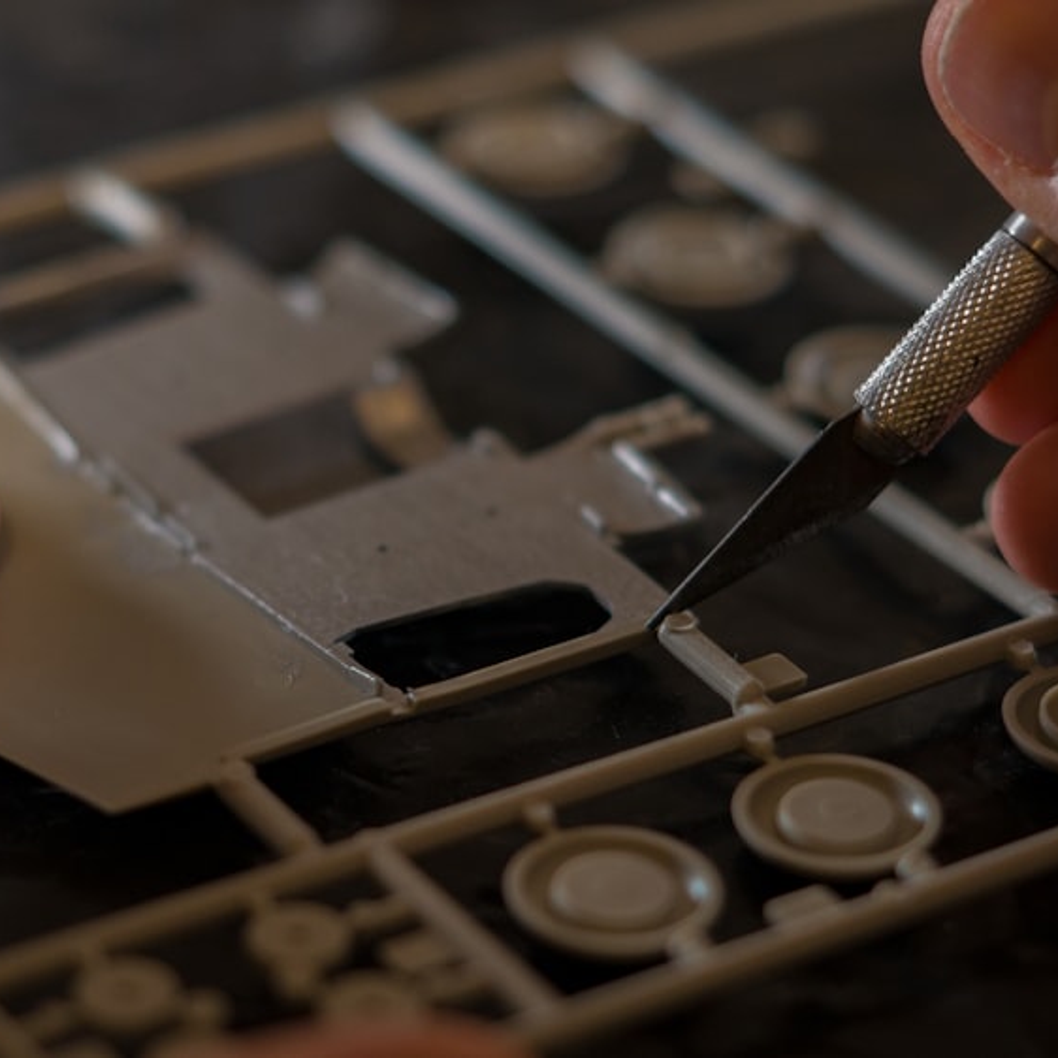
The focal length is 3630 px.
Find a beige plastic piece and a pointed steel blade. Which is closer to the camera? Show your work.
Beige plastic piece: pixel (663, 330), depth ≈ 39.6 cm
Pointed steel blade: pixel (789, 512), depth ≈ 33.5 cm
Depths: 33.5 < 39.6
Closer to the camera: pointed steel blade
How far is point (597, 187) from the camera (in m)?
0.434
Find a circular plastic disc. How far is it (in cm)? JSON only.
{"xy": [610, 891], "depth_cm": 30.8}
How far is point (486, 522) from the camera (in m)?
0.354
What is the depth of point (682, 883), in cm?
31.0
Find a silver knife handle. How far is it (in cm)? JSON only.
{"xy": [962, 341], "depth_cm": 32.7}
